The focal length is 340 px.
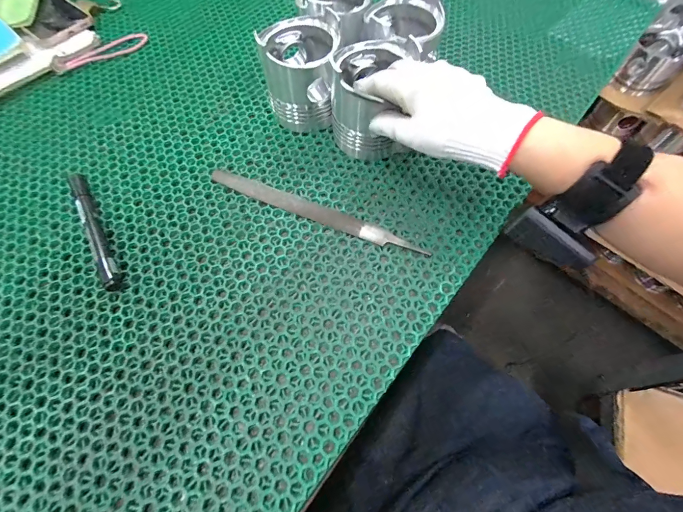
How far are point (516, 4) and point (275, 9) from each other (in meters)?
0.36

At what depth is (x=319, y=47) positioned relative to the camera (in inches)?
15.01

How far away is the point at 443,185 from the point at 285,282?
198mm

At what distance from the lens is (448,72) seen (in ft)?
0.96

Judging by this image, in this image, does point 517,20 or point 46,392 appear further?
point 517,20

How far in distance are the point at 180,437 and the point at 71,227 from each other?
0.24 metres

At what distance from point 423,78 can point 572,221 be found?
17.0cm

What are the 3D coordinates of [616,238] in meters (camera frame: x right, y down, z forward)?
(0.213, -0.013, 0.264)

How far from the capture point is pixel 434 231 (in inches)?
13.49

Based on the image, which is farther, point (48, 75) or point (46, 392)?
point (48, 75)

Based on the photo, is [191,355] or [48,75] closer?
[191,355]

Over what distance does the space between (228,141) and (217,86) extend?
98 mm

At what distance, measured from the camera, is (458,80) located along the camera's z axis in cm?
29.0

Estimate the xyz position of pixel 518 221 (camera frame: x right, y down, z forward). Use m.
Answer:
(0.146, -0.028, 0.280)

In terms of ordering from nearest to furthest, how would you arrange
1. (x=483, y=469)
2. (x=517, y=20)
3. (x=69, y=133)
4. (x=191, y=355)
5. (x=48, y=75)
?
1. (x=191, y=355)
2. (x=483, y=469)
3. (x=69, y=133)
4. (x=48, y=75)
5. (x=517, y=20)

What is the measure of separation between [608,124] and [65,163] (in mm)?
902

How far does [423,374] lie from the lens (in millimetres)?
480

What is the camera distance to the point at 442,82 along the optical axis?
0.29 meters

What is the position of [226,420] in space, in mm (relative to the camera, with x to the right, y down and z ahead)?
(-90, 129, 268)

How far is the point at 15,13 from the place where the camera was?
45.1cm

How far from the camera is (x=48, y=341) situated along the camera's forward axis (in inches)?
11.50

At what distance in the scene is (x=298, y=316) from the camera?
11.98 inches

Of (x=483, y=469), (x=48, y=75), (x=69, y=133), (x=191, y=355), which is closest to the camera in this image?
(x=191, y=355)
